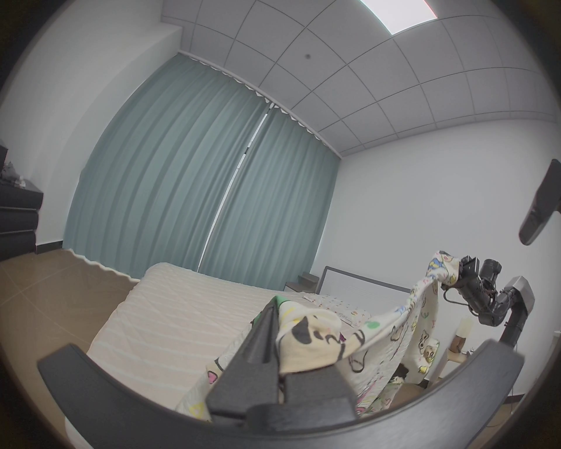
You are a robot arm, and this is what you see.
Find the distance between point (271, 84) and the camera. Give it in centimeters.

165.9 cm

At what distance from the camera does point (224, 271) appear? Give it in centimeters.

168.2 cm

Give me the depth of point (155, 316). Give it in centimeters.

47.5 cm

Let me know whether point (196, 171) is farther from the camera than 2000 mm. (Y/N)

N

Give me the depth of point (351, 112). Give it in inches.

67.1 in

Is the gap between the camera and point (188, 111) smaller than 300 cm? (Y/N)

Y

